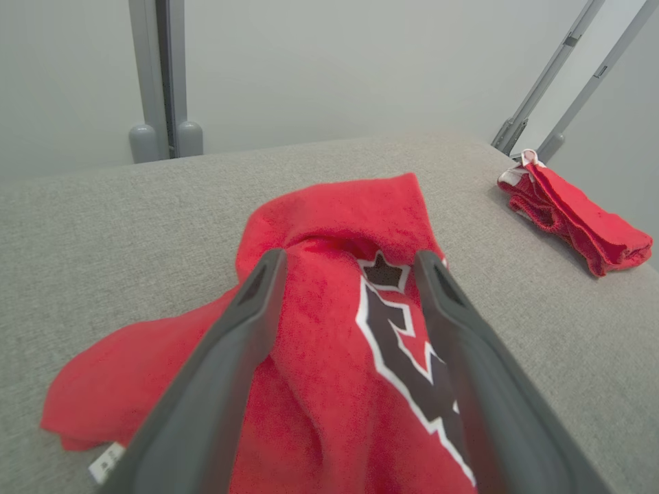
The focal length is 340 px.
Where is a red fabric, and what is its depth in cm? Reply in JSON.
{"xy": [603, 237], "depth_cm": 32.7}
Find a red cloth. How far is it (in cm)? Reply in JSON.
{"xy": [344, 225], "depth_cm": 11.0}
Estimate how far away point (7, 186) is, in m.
0.240
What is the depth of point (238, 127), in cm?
60.1
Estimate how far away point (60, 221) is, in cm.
22.1
